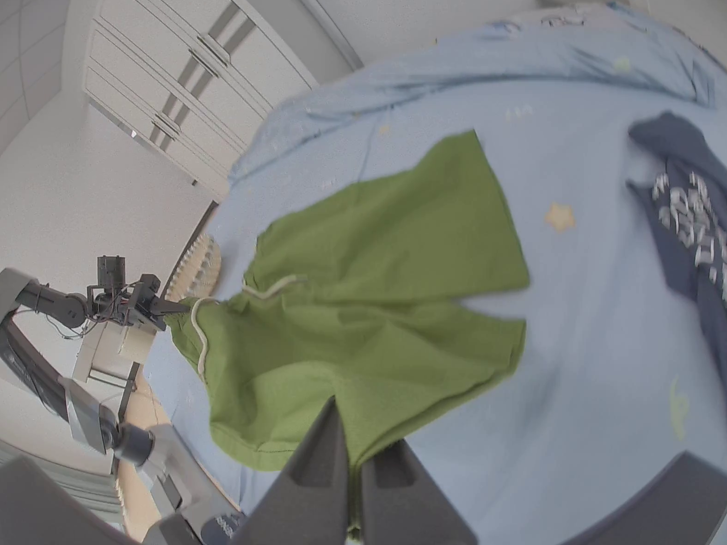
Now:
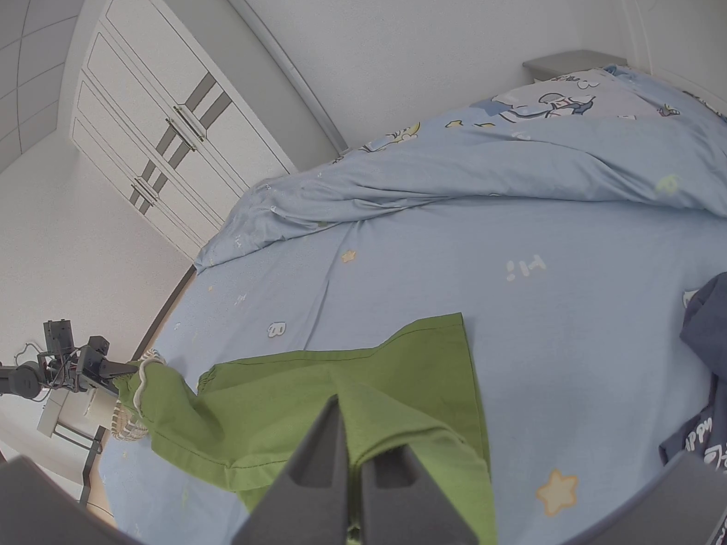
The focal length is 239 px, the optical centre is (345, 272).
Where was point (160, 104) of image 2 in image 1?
[181, 36]
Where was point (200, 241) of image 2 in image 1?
[223, 169]
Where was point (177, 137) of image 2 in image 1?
[199, 66]
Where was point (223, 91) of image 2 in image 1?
[247, 17]
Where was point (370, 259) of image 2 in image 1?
[402, 125]
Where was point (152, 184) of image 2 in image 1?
[174, 118]
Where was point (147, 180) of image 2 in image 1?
[168, 114]
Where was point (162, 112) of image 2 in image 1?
[183, 43]
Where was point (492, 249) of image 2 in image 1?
[496, 106]
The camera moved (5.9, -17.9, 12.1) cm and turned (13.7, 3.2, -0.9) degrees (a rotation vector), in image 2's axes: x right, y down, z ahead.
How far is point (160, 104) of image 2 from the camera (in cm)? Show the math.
In image 1: (181, 36)
Lens distortion: too large to triangulate
Depth by eye ≈ 89.7 cm
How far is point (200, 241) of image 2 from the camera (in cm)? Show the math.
In image 1: (223, 169)
Lens distortion: too large to triangulate
Depth by eye ≈ 171.9 cm
